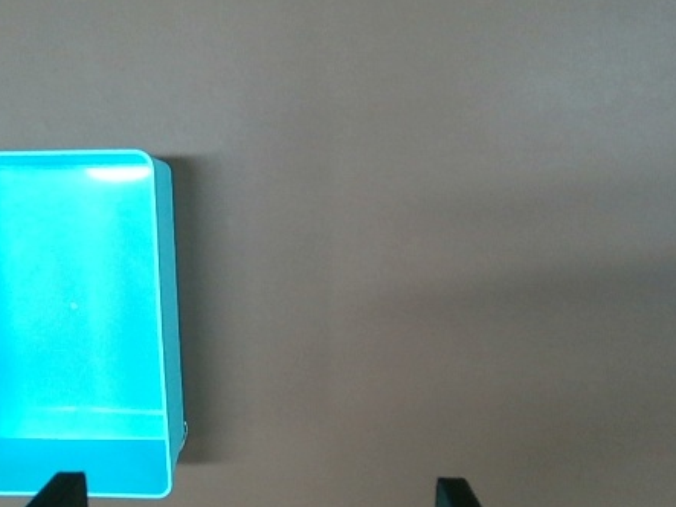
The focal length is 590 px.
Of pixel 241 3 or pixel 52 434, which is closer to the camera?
pixel 241 3

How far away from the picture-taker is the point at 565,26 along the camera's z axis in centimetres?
58.5

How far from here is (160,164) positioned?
1.782 feet

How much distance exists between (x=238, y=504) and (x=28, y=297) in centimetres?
32.5

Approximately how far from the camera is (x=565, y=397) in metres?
0.64

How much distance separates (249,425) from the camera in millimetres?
633

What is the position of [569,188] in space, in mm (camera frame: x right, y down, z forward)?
(230, -64, 608)

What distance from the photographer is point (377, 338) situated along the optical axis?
624 millimetres

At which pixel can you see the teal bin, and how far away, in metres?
(162, 297), 0.523 metres

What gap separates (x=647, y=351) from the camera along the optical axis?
2.093 feet

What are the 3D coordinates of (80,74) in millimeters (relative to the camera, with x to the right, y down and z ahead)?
(-252, -175, 571)

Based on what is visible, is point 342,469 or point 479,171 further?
point 342,469

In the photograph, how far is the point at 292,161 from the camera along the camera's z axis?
0.59m

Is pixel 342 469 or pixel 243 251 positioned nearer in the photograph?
pixel 243 251

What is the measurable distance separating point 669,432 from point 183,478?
0.54m

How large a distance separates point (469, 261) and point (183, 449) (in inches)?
14.61

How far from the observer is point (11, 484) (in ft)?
1.78

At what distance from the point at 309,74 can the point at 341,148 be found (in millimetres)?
78
